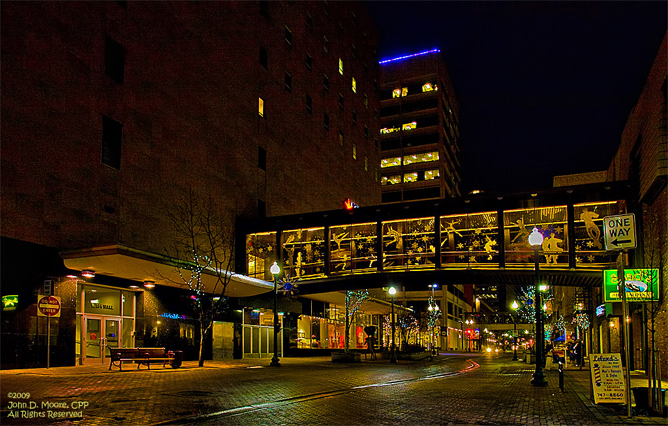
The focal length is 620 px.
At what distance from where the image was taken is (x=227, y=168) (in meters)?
37.7

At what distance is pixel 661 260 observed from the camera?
2322cm

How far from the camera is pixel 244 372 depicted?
24031 mm

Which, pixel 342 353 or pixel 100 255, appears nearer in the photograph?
pixel 100 255

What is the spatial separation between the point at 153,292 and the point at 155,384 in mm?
13073

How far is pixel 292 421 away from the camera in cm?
1183

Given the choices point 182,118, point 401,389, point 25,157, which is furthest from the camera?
point 182,118

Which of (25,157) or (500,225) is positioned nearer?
(25,157)

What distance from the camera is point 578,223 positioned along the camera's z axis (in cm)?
3431

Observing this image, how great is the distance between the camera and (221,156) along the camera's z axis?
37000 mm

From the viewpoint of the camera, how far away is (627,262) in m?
30.9

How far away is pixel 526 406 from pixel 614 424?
10.00 feet

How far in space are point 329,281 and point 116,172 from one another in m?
16.5

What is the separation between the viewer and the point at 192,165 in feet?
111

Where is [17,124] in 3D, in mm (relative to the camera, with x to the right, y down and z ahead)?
(-11549, -3247, 22672)

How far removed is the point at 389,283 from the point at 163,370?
17.9m

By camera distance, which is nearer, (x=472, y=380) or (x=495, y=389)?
(x=495, y=389)

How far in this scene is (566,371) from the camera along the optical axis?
107 feet

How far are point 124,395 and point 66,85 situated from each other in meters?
14.9

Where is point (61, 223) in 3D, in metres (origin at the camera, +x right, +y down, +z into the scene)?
(-10.74, 0.40, 24.52)

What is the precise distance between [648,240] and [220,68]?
25.0m

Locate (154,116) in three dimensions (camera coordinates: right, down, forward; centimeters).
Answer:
(-888, -478, 3070)

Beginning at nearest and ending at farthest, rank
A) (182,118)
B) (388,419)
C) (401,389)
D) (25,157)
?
(388,419)
(401,389)
(25,157)
(182,118)
